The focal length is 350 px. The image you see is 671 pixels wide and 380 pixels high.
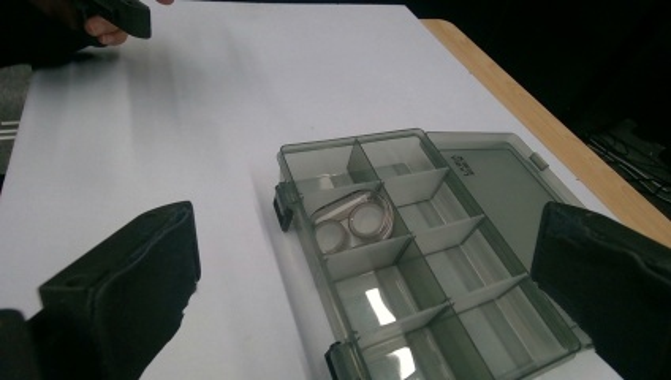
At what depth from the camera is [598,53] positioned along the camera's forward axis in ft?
3.75

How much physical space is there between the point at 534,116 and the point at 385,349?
389 mm

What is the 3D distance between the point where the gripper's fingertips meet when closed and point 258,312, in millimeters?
142

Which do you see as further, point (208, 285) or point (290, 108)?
point (290, 108)

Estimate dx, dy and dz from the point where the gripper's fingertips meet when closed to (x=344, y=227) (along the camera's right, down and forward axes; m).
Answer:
(-0.002, 0.019, 0.125)

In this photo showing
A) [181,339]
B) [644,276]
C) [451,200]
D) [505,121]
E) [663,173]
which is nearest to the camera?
[644,276]

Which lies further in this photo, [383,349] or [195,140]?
[195,140]

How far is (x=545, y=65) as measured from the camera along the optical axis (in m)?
1.26

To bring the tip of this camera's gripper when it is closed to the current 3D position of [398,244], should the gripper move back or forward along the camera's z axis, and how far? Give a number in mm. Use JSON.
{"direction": "forward", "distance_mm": 118}

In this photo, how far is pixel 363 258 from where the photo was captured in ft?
0.75

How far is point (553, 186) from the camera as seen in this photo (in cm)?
33.9

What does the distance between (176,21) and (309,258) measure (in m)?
0.37

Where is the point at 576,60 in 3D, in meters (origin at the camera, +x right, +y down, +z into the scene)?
(0.844, -0.450, 1.191)

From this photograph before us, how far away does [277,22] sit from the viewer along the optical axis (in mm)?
470

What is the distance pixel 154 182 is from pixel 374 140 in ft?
0.59

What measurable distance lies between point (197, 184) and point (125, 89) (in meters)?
0.14

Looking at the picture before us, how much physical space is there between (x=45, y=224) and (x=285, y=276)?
0.17 metres

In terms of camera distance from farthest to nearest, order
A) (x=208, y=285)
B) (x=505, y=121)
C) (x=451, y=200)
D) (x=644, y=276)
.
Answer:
(x=505, y=121) > (x=451, y=200) > (x=208, y=285) > (x=644, y=276)

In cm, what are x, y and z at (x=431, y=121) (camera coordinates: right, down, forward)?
(10.8, -7.7, 38.6)

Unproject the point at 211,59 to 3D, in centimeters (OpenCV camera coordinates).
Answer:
(-14.0, -14.8, 38.8)

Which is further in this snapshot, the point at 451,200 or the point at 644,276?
the point at 451,200

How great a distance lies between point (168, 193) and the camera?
0.27 m

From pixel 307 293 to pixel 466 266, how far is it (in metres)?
0.13

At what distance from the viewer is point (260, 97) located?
0.36 metres

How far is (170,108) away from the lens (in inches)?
12.84

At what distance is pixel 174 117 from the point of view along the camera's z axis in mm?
319

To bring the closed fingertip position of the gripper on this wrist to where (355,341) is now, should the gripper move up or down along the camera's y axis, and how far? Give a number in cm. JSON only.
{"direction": "down", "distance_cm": 7.2}
